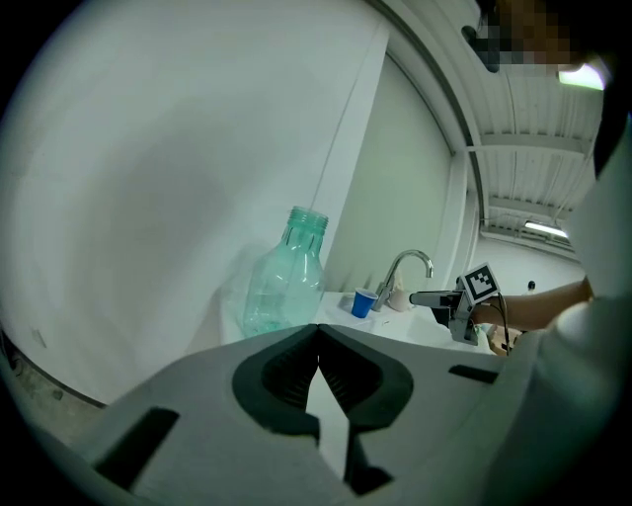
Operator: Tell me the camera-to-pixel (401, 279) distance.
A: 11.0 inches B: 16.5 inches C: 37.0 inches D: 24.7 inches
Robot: D
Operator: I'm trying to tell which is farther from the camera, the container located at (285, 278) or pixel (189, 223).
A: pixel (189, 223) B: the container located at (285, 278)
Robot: A
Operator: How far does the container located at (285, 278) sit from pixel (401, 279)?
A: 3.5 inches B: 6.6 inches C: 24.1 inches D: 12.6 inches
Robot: C
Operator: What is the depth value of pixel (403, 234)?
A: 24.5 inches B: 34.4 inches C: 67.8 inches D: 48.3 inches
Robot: B
